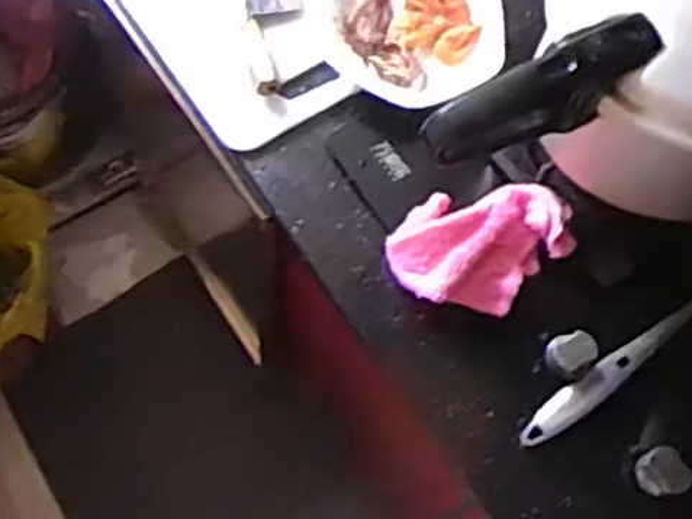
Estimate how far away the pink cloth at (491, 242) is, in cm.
82.8
